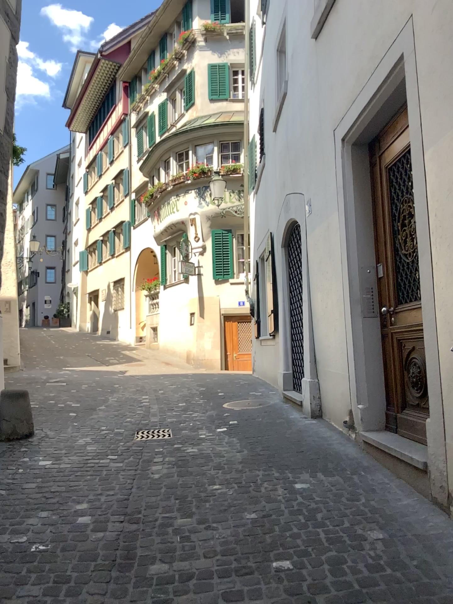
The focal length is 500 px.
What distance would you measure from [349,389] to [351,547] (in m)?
2.18

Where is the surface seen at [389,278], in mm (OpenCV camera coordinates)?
(1335, -180, 4148)

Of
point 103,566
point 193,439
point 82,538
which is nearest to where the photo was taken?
point 103,566

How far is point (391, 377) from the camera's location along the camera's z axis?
163 inches

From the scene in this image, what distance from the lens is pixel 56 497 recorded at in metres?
3.36

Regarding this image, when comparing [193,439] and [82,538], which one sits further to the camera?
[193,439]

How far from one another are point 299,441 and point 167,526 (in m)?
1.99

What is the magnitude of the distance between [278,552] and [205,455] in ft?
6.13

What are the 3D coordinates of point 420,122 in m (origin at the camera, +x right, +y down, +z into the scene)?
(1.16, -1.07, 3.03)

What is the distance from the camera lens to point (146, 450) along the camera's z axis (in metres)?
4.52

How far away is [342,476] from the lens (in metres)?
3.61

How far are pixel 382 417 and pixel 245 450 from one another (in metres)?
1.23

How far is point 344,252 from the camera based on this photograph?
4598 millimetres

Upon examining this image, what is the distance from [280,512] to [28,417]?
9.57 ft

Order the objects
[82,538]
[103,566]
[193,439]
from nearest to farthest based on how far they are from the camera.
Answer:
[103,566], [82,538], [193,439]

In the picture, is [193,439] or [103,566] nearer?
[103,566]

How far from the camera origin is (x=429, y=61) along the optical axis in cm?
291

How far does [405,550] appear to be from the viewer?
99.3 inches

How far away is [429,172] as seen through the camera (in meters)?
2.89

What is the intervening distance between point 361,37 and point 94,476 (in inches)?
159

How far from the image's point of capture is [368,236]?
455cm

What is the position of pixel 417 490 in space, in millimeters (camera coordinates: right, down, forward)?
(1221, 1223, 3230)

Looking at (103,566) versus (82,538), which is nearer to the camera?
(103,566)
